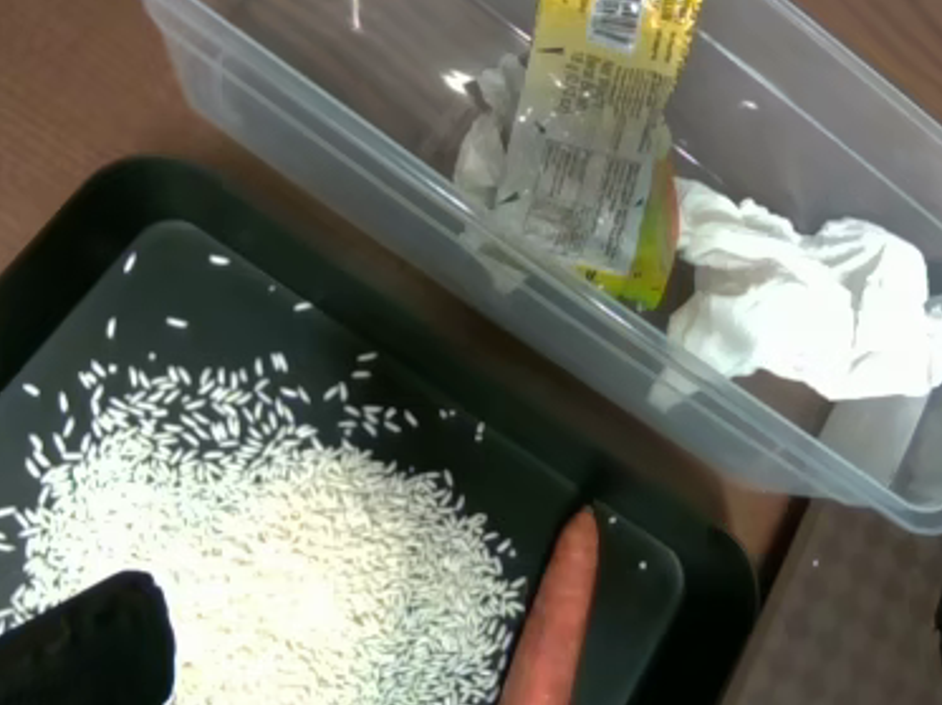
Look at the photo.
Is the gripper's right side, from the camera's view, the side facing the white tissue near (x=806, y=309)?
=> yes
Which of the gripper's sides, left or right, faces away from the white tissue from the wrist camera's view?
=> left
